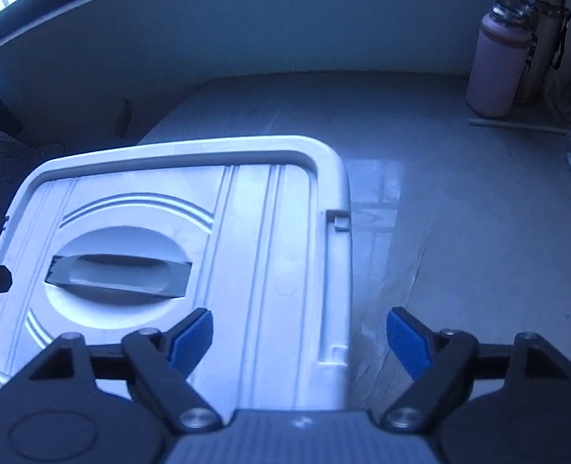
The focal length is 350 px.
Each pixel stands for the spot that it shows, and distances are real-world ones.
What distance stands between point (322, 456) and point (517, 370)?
0.166 feet

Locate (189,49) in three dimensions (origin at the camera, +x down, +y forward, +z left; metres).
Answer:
(-0.338, 0.585, 0.182)

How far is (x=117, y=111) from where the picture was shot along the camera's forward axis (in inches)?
28.47

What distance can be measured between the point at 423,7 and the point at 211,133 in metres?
0.404

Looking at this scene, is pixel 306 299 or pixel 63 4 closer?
pixel 306 299

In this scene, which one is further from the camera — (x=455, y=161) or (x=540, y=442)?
(x=455, y=161)

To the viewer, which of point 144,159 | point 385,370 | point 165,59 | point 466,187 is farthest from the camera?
point 165,59

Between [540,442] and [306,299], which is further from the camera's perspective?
[306,299]

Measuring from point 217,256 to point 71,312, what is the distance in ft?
0.384

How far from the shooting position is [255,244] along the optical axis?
0.715 ft

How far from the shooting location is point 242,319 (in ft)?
0.635

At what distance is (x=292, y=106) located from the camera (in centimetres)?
56.1

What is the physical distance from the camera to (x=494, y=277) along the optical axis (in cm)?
35.4

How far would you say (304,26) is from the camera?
0.532m

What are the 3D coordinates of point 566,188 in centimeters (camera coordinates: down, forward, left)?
(-6.3, 39.8, -40.8)

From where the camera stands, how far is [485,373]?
79 millimetres

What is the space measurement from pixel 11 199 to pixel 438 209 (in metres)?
0.876

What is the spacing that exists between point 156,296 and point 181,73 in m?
0.561

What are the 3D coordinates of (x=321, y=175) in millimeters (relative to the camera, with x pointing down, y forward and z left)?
(-37, 229, -23)

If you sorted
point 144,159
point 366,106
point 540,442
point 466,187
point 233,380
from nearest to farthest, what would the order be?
point 540,442 → point 233,380 → point 144,159 → point 466,187 → point 366,106

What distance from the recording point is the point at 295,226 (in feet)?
0.723

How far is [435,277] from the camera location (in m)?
0.369

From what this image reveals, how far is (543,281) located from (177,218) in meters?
0.396
